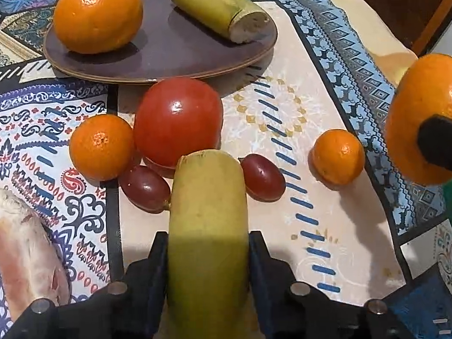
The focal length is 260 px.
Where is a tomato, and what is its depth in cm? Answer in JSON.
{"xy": [178, 121], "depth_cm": 12.0}
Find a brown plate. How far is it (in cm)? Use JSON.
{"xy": [183, 50], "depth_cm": 18.5}
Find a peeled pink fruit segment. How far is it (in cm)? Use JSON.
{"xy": [18, 251], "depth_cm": 9.7}
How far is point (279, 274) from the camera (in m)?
0.085
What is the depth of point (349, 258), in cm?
12.9
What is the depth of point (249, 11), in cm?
16.4
